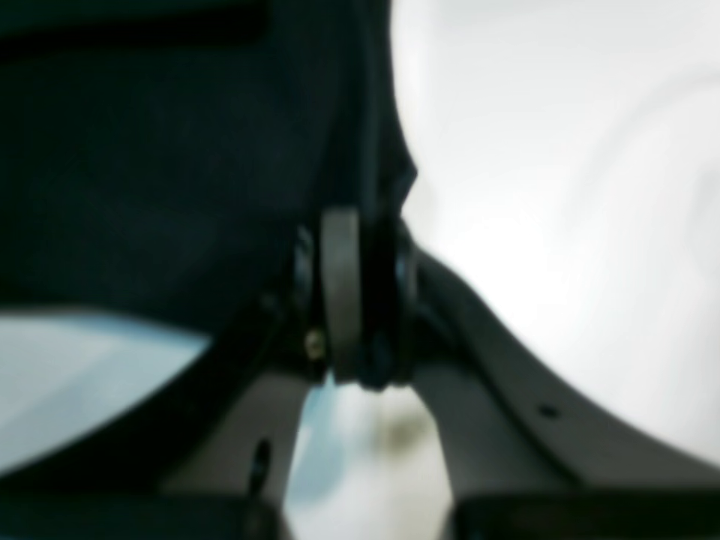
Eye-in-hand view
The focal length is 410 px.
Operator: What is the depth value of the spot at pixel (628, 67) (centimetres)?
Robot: Its depth is about 14.0 centimetres.
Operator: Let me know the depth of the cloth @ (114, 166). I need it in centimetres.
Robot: Approximately 11.0 centimetres.
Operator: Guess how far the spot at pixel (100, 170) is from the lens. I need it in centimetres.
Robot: Maybe 10.9 centimetres.
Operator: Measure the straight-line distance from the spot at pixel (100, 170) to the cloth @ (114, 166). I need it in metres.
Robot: They're about 0.004 metres apart.
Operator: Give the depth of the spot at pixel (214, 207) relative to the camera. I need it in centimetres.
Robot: It's about 11.6 centimetres away.
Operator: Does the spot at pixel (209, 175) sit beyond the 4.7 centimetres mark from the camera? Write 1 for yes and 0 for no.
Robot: 1
